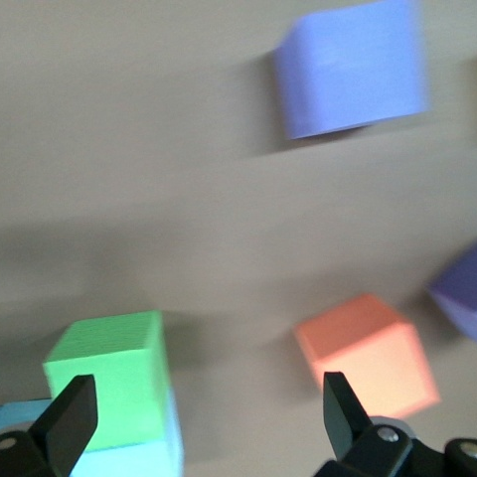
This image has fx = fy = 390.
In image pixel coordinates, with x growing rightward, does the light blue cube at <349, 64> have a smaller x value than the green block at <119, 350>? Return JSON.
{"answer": "no"}
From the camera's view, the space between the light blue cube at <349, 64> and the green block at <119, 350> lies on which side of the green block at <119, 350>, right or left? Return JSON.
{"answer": "right"}
